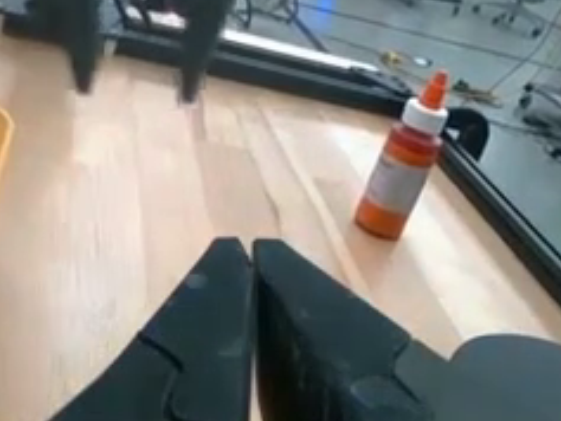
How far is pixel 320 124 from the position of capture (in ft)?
2.40

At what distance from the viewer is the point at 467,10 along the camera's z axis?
391.8 centimetres

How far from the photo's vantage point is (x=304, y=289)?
88mm

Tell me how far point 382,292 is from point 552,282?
0.15 m

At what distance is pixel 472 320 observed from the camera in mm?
497

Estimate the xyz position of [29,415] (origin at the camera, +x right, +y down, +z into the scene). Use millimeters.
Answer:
(-101, 82, 301)

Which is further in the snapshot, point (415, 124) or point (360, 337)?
point (415, 124)

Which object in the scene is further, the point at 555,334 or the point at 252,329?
the point at 555,334

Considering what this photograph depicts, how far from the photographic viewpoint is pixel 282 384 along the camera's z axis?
0.09 metres

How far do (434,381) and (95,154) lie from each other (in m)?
0.48

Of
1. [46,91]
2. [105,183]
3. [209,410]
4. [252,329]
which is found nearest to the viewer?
[209,410]

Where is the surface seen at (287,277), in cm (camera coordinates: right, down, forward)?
(0.0, 0.8, 9.1)

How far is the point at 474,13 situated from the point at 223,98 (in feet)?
11.38

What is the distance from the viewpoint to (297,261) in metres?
0.10

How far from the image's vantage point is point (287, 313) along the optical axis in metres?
0.09

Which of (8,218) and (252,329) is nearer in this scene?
(252,329)

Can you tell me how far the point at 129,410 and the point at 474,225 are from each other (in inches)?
23.25

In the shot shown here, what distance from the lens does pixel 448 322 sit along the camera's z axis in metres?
0.48

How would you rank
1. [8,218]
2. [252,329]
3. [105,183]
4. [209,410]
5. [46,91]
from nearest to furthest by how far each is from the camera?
[209,410]
[252,329]
[8,218]
[105,183]
[46,91]

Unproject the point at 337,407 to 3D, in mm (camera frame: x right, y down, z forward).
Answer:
(5, 18, 71)

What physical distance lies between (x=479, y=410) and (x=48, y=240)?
37.4cm

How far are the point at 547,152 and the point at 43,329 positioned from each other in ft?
11.63

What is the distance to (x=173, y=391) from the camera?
0.06 meters
